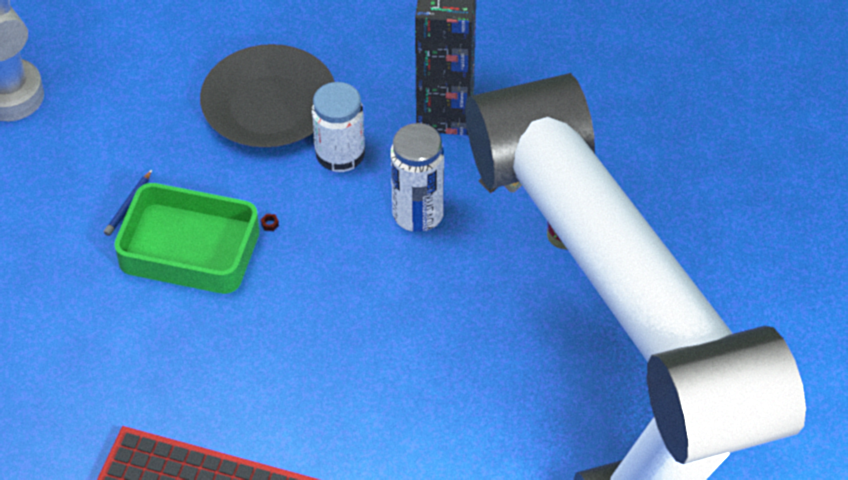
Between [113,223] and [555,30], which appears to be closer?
[113,223]

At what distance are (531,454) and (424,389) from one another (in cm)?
14.5

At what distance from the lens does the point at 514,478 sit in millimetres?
2069

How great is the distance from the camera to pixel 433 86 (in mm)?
2295

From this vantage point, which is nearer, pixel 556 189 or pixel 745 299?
pixel 556 189

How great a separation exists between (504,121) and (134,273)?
2.067ft

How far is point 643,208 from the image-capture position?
2.292m

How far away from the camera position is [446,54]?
7.372 ft

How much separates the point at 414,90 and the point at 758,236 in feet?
1.548

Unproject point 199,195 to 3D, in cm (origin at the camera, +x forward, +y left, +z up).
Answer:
(225.9, 26.7, 5.3)

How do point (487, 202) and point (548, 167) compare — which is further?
point (487, 202)

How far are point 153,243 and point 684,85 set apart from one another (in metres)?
0.698

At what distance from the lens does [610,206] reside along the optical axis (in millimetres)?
1687

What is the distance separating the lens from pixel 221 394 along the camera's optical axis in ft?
7.007

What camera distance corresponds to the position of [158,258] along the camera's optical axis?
224.6cm

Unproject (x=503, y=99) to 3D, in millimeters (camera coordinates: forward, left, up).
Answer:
(1793, -75, 132)

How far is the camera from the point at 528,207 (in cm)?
229.4
